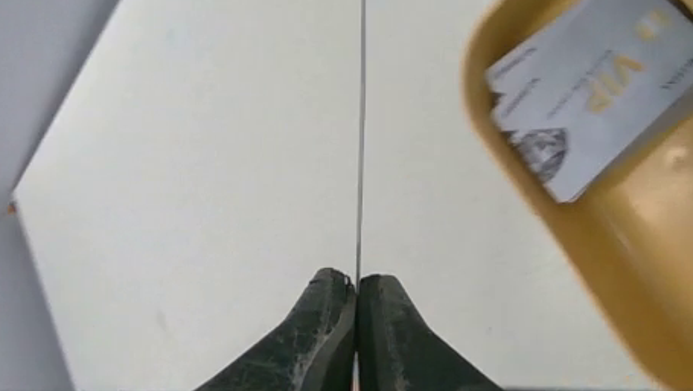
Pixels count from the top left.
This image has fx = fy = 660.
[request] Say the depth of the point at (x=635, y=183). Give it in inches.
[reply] 11.3 in
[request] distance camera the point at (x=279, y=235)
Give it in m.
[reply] 0.478 m
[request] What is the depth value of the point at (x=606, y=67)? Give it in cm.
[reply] 26.0 cm
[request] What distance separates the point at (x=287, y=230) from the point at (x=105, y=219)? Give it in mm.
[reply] 292 mm
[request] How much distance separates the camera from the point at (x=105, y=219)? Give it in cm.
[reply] 68.1 cm
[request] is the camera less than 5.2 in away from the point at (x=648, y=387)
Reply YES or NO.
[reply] NO
